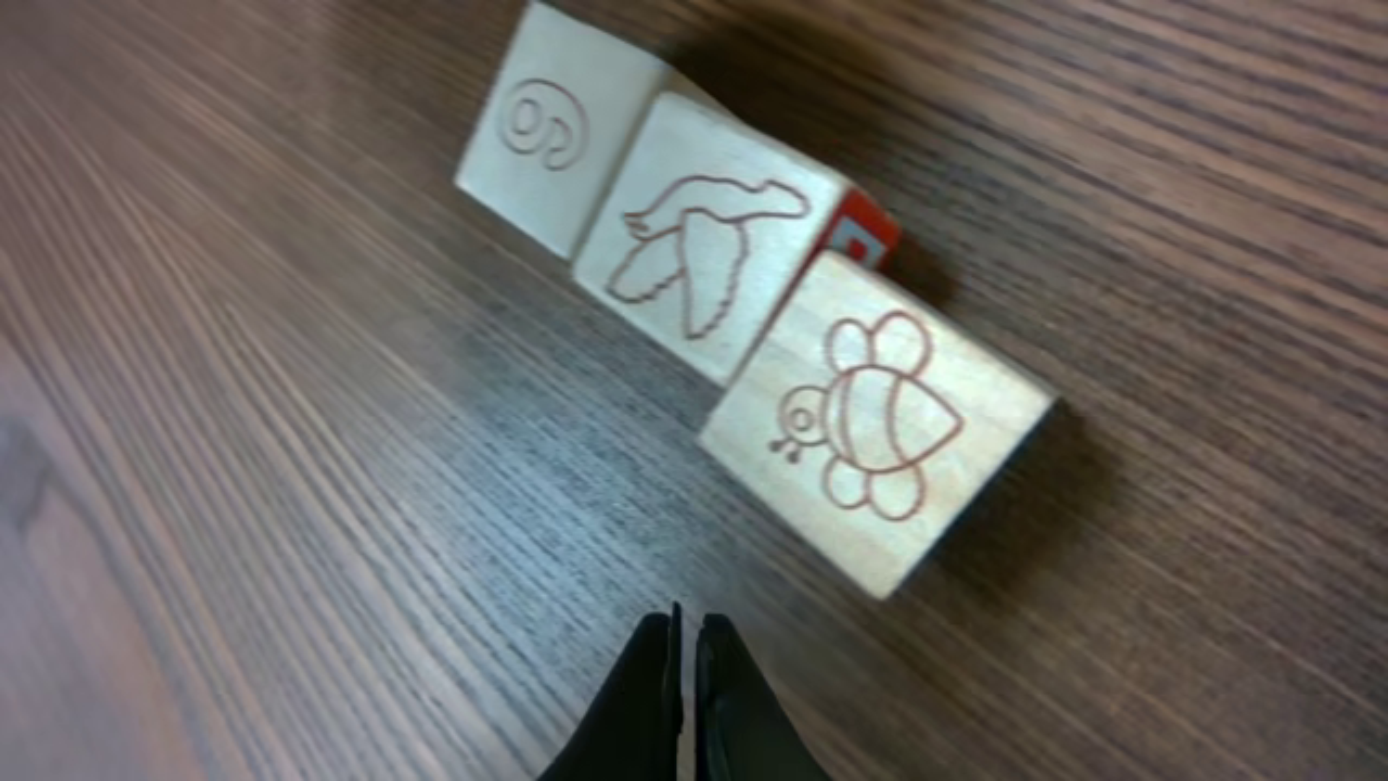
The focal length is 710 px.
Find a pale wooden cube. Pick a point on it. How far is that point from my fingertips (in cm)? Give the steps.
Where the fingertips would meet: pixel (685, 646), depth ≈ 9.5 cm
Pale wooden cube: pixel (875, 415), depth ≈ 7.9 cm
Ahead = object depth - fingertip depth = 7.9 - 9.5 = -1.6 cm
Right of the fingertips ≈ 2.1 cm
Down from the fingertips ≈ -3.2 cm
Distance = sqrt(ahead^2 + right^2 + down^2) = sqrt((-1.6)^2 + 2.1^2 + (-3.2)^2) = 4.1 cm
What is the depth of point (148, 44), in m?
0.21
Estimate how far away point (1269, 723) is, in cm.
8.6
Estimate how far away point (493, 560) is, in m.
0.15
